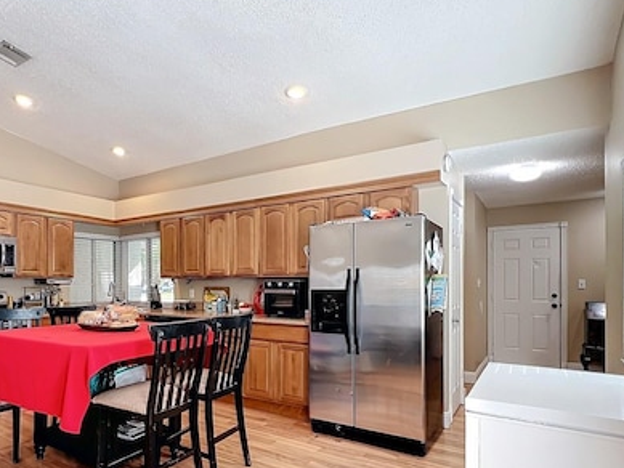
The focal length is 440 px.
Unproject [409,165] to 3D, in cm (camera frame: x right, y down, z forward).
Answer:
(77, -54, 392)

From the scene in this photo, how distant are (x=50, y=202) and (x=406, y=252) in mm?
4156

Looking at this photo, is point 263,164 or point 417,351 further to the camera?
point 263,164

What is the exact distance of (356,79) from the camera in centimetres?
374

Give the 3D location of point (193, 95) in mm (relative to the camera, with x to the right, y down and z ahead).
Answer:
(-1106, -1250, 4040)

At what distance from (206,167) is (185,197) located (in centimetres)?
45

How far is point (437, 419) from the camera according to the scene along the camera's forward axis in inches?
137

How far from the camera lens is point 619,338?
10.0 ft

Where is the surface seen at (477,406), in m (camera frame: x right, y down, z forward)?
(0.55, 0.59, 1.55)

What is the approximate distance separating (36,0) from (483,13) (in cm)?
291

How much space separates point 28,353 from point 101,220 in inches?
147

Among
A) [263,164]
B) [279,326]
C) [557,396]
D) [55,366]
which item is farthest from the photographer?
[263,164]

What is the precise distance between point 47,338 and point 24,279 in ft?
10.7

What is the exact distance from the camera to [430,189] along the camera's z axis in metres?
3.96

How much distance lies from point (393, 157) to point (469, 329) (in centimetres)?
254

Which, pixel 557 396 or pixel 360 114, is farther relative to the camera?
pixel 360 114

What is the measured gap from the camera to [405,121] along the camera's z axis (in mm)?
4154

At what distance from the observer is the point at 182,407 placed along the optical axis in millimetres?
2261

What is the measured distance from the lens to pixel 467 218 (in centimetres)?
530

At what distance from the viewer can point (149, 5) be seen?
297 centimetres

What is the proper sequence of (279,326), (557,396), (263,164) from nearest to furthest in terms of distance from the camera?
(557,396)
(279,326)
(263,164)

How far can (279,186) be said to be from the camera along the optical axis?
4.55 m

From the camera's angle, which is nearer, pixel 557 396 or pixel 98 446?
pixel 557 396
